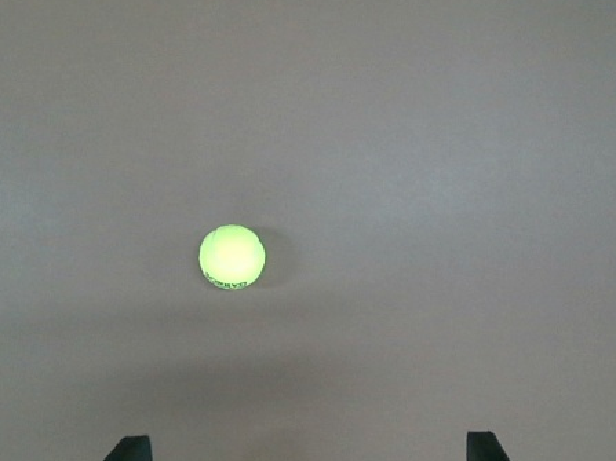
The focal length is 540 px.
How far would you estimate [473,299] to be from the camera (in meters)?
0.584

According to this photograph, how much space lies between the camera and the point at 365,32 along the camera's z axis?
592 mm

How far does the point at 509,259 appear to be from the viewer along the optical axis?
0.582 meters

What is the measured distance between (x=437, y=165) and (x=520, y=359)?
0.238 meters

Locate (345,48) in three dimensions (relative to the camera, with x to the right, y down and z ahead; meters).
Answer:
(0.042, -0.201, 0.593)

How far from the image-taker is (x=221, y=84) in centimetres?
60.0

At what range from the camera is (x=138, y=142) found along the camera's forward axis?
0.605 meters

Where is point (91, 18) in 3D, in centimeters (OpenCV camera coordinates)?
(-23.7, -23.3, 60.9)

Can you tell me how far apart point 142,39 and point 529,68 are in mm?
430

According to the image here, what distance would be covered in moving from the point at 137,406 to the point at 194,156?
288mm

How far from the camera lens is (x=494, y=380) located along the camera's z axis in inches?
22.90

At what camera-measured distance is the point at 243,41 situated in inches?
23.59

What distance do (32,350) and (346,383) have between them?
0.353 metres

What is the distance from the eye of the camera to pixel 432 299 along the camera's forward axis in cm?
58.6

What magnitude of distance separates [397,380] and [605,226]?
291mm

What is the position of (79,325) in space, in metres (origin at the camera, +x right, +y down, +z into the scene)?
(-0.254, 0.106, 0.608)

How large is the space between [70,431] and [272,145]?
0.393 m

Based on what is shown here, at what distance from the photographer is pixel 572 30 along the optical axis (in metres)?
0.579
